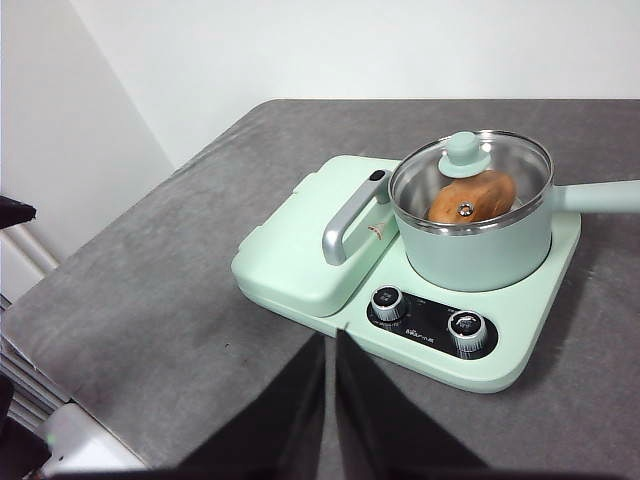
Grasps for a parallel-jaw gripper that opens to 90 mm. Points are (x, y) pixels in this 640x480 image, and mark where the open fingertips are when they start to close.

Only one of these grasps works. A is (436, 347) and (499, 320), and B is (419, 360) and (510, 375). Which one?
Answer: A

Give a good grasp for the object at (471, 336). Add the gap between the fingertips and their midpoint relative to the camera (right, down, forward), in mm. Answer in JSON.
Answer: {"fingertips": [[438, 337], [500, 330]], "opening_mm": 55, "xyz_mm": [130, 88, 417]}

